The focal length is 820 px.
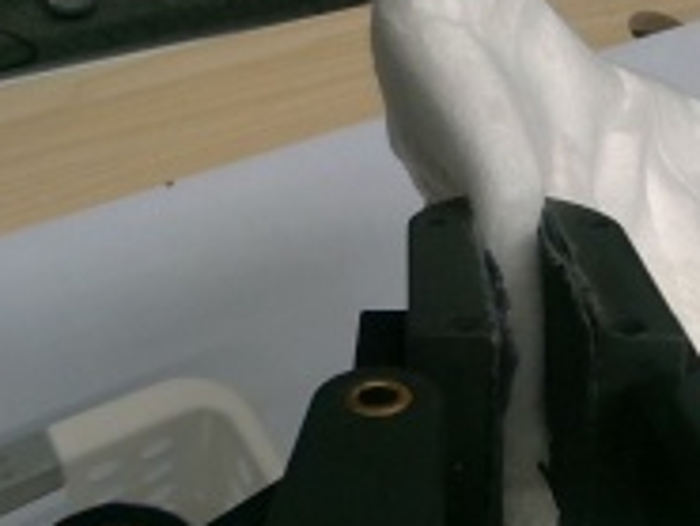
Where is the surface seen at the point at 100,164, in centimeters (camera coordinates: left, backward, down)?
(11.2, -38.5, -4.5)

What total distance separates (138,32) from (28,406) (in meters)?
1.170

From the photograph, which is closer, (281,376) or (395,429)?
(395,429)

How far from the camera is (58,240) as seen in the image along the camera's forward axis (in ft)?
1.096

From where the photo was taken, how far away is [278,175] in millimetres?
372

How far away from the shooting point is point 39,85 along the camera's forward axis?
40.5 centimetres

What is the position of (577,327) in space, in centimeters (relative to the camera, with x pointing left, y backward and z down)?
(-2.2, -7.9, 0.6)

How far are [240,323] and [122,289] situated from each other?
4.6cm

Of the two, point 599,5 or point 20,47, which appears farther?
point 20,47

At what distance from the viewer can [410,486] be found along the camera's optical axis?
0.201 ft

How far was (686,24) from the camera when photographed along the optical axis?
19.52 inches

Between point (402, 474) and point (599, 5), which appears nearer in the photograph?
point (402, 474)

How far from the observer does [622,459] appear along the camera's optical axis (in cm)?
7.6

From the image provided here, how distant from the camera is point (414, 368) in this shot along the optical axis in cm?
7.8

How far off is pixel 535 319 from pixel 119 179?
31.9 cm

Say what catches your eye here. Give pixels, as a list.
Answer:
- fabric (694,217)

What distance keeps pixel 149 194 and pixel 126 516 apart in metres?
0.302

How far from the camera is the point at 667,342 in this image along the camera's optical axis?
0.074m
